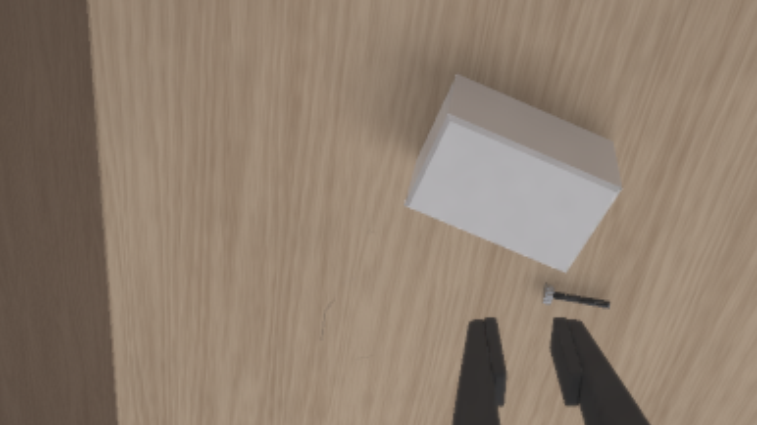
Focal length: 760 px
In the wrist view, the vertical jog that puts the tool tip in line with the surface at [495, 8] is 0.9 inches up.
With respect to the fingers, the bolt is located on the right.
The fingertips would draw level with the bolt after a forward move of 4.5 inches.
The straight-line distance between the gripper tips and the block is 3.6 inches.
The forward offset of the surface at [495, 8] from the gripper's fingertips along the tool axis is 4.7 inches.
